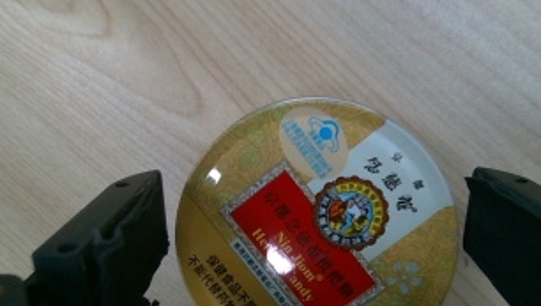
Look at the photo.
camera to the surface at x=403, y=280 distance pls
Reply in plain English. 8.9 cm, roughly.
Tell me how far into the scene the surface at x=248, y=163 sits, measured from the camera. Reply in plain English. Roughly 9.2 cm from the viewpoint.
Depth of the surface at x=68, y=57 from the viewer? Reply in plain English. It's roughly 11.9 cm from the lens.
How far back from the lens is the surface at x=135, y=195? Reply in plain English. 7.9 cm from the camera.
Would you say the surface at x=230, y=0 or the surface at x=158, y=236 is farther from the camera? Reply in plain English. Farther: the surface at x=230, y=0
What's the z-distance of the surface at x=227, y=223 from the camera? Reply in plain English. Looks like 9.3 cm.
